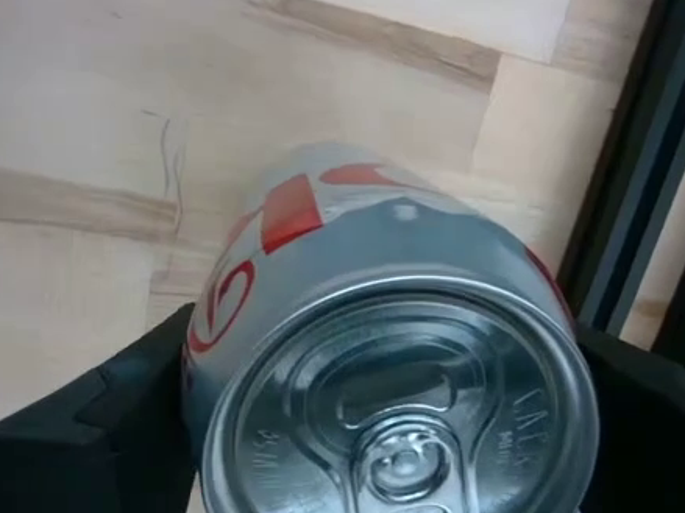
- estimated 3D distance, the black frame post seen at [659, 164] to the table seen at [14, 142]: 22 cm.
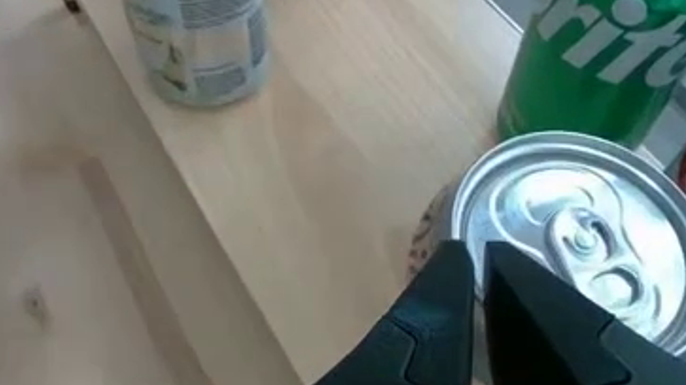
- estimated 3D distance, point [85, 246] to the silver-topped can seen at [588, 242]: 25 cm.
